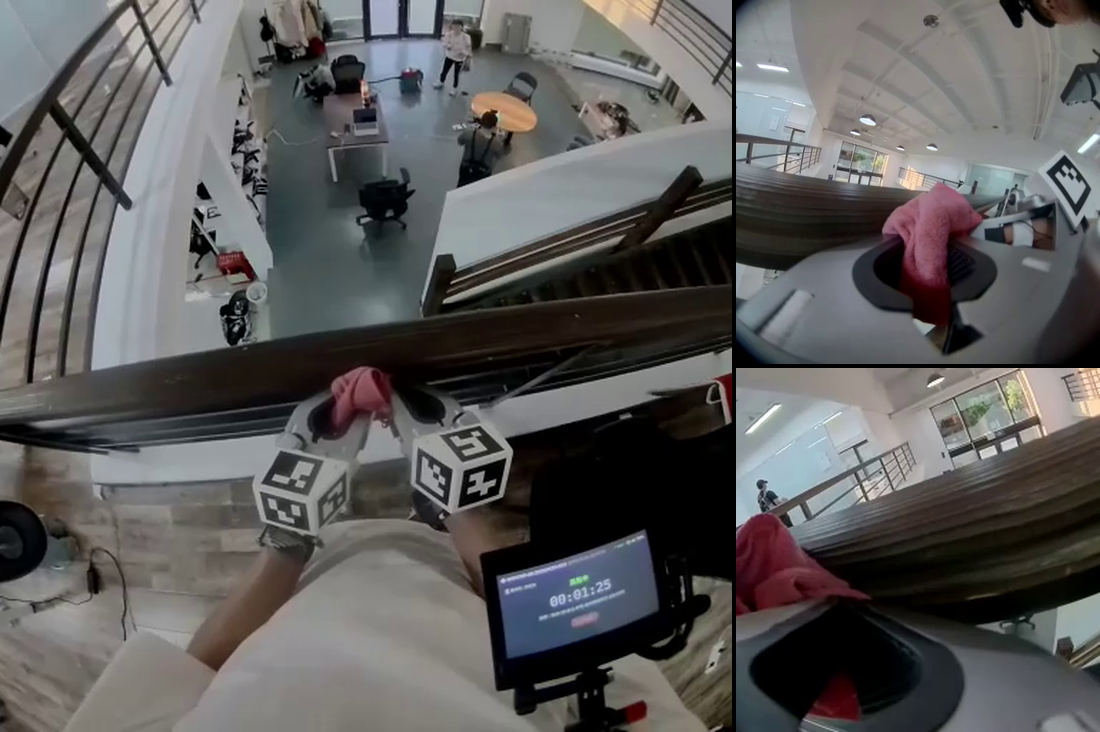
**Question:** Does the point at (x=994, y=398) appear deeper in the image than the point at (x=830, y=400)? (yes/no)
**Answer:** Yes

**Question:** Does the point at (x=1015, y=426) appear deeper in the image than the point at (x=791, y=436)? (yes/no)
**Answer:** Yes

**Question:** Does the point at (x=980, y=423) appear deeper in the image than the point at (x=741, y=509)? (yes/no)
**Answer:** Yes

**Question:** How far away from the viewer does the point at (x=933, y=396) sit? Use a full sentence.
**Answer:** The camera sees the point at (x=933, y=396) at a depth of 5.74 m.

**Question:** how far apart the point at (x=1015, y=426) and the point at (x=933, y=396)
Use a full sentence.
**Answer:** As the crow flies, the point at (x=1015, y=426) to the point at (x=933, y=396) is 2.97 m.

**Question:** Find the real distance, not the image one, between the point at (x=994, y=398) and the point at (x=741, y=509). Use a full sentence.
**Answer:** The distance of the point at (x=994, y=398) from the point at (x=741, y=509) is about 9.44 m.

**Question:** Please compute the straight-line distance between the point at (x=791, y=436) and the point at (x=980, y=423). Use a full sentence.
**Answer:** The Euclidean distance from the point at (x=791, y=436) to the point at (x=980, y=423) measures 6.09 m.

